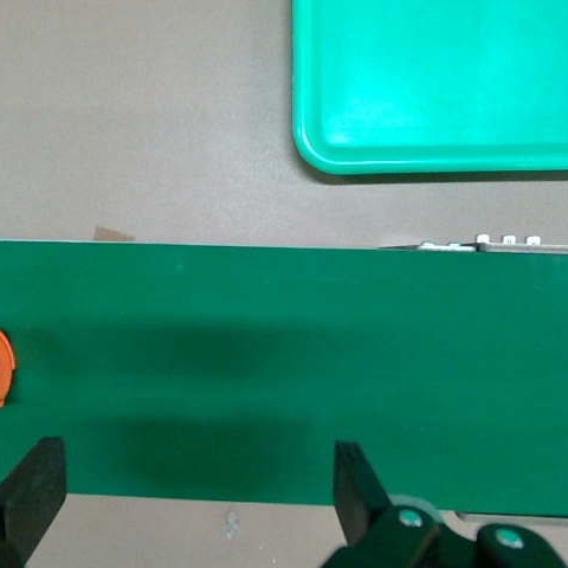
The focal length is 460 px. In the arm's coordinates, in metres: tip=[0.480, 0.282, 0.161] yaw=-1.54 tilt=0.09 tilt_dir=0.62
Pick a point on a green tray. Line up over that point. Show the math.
Green tray: at (195, 372)
Going straight down, the gripper lands at: (221, 383)
Error right in the picture ≈ -0.014 m
Error up in the picture ≈ 0.007 m
Picture right, in the arm's axes = (cos(yaw), sin(yaw)) = (cos(-1.54), sin(-1.54)) = (0.031, -1.000)
Picture up, in the arm's axes = (-sin(yaw), cos(yaw)) = (1.000, 0.031)
Move = error right × picture right + error up × picture up = -0.014 × (0.031, -1.000) + 0.007 × (1.000, 0.031) = (0.007, 0.014) m
Goal = tip + move = (0.480, 0.282) + (0.007, 0.014) = (0.487, 0.296) m
Length of the move = √(0.007² + 0.014²) = 0.016 m
Lined up already (within 0.02 m)? 0.016 < 0.02, so yes
